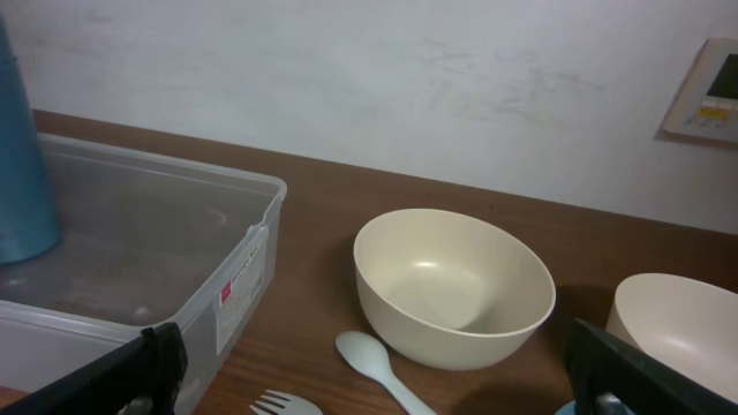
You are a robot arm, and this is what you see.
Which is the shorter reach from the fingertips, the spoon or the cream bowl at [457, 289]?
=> The spoon sits closer.
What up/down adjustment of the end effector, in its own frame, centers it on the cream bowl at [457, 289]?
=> You'd move 163 mm down.
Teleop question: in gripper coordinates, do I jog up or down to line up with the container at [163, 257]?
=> Move the gripper down.
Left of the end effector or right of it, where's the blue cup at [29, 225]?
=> Left!
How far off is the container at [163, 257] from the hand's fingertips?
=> That's about 339 mm.
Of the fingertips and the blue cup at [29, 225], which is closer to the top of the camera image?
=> The blue cup at [29, 225] is closer to the top edge than the fingertips.
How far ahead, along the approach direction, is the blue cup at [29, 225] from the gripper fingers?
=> 224 mm more.
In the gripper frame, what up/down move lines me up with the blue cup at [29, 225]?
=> It's 84 mm down in the gripper's frame.
